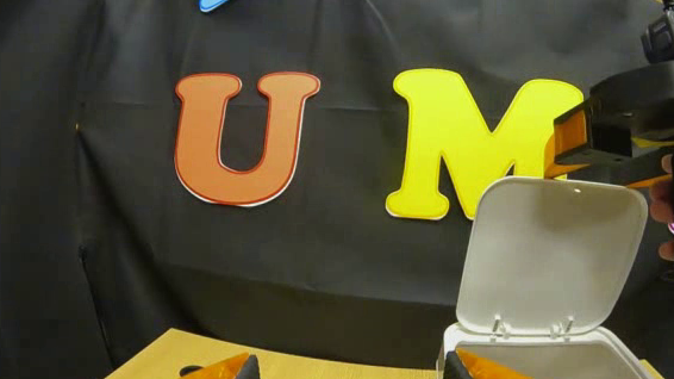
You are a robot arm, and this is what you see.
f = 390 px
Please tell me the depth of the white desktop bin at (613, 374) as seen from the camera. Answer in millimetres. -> 261mm
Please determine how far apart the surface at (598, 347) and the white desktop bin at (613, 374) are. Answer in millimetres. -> 45mm
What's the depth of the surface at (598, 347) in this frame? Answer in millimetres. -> 301mm
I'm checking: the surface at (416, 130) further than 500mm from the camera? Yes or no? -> yes
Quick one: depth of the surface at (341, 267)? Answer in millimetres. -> 644mm
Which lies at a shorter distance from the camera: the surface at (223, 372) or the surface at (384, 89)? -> the surface at (223, 372)
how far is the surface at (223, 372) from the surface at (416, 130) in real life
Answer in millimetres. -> 563mm
